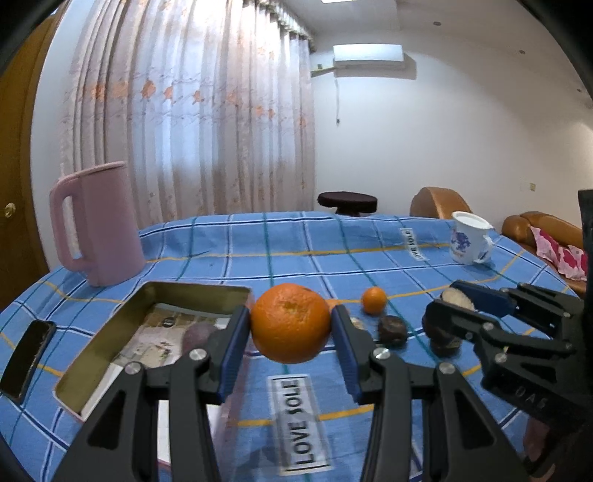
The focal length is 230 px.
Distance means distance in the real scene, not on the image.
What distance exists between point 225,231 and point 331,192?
81.25 inches

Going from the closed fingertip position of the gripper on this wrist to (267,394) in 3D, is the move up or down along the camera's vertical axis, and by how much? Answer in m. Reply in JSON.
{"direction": "down", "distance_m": 0.086}

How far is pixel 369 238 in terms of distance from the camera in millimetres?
452

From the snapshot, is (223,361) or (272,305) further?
(272,305)

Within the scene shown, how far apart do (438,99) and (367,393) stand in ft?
9.487

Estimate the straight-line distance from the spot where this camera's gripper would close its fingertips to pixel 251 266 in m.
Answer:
0.269

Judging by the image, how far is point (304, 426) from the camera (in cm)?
13.7

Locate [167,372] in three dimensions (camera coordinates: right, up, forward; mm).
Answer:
(-47, -45, 69)

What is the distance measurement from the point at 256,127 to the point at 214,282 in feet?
5.102

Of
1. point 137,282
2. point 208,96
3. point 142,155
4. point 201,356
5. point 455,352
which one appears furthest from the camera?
point 208,96

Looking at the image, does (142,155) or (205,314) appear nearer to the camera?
(205,314)

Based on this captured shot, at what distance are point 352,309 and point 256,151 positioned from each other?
1594mm

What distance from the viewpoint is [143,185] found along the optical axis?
2.887 ft

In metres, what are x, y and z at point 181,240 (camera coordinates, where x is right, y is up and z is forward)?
(-0.228, 0.028, 0.437)

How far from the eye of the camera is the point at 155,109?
80.0cm

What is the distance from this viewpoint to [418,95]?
1.755 m

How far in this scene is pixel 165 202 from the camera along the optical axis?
1040mm

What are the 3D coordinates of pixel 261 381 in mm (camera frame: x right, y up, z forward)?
(-26, -115, 180)

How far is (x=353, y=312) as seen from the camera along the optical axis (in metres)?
0.271

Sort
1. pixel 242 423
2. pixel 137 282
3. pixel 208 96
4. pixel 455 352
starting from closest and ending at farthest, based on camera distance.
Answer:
pixel 242 423
pixel 455 352
pixel 137 282
pixel 208 96

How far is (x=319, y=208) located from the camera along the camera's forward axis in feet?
8.677

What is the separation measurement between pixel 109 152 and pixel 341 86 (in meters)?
2.481

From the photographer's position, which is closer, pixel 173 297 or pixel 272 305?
pixel 272 305

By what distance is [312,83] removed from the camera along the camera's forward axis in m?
2.149

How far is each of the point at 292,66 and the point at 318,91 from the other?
53.3cm

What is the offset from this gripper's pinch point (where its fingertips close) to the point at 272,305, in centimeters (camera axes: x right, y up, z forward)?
(-0.9, 0.8, -1.6)

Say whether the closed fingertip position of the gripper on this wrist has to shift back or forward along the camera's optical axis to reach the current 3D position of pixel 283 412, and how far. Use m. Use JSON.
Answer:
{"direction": "forward", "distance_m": 0.020}
